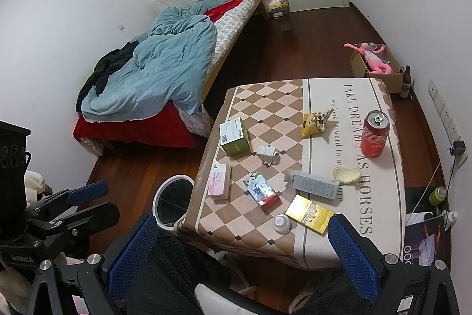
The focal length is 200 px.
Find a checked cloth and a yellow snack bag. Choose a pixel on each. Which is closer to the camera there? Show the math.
Checked cloth: pixel (277, 97), depth ≈ 66.7 cm
Yellow snack bag: pixel (315, 123), depth ≈ 50.3 cm
Depths: 50.3 < 66.7
Closer: yellow snack bag
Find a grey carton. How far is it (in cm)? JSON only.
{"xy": [315, 185], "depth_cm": 42.0}
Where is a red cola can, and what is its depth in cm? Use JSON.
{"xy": [375, 138], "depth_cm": 37.4}
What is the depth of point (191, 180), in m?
0.822
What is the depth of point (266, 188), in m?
0.467
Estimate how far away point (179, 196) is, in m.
0.942
